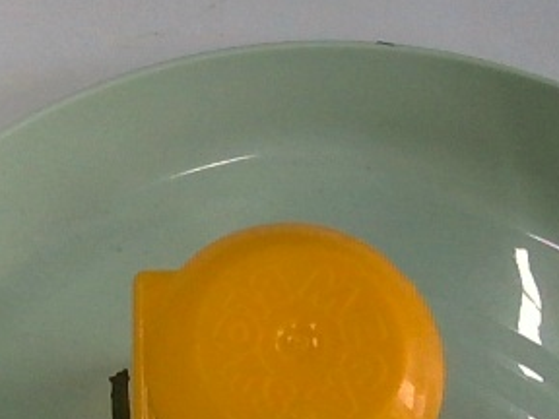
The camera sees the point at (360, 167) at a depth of 0.141 meters.
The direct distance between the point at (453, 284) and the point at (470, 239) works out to 0.009 meters.
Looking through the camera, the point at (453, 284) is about 0.137 meters away.
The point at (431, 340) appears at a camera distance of 0.076 meters.
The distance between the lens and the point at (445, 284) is 0.137 meters.
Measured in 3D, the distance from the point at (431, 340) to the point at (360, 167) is 0.069 meters.
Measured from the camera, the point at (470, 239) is 0.141 meters away.
